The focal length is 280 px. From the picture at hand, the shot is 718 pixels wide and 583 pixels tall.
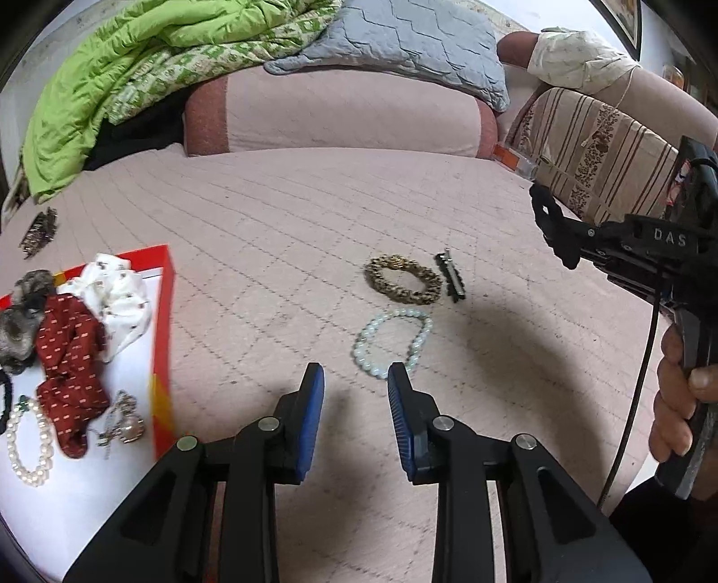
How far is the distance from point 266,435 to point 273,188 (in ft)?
1.067

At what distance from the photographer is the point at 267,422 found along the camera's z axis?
3.15 inches

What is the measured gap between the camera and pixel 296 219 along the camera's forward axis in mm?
280

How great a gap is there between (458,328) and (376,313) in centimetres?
6.7

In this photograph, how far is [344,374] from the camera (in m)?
0.168

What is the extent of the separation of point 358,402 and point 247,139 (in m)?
0.536

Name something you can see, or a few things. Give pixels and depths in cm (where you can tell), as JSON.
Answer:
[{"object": "brooch", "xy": [123, 424]}, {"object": "pearl bracelet", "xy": [27, 441]}, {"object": "red-rimmed tray", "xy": [162, 314], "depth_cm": 15.0}, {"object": "white scrunchie", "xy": [120, 298], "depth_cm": 14.1}, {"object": "red scrunchie", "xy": [67, 358]}, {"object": "pink bedspread", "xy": [292, 215], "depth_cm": 28.7}]

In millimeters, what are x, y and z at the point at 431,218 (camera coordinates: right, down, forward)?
(93, -103, 328)

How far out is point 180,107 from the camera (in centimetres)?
38.8

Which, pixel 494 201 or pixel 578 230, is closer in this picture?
pixel 578 230

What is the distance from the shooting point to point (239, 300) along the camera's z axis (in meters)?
0.196

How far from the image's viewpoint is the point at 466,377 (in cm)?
17.6

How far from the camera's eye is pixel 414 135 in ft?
1.825

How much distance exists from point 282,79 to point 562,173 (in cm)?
71.0

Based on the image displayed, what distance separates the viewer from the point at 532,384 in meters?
0.175

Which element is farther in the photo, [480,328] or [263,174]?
[263,174]

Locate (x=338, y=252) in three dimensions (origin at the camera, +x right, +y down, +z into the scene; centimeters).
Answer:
(-1.7, -4.4, 25.2)

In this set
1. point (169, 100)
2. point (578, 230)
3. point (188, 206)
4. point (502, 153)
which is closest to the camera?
point (578, 230)
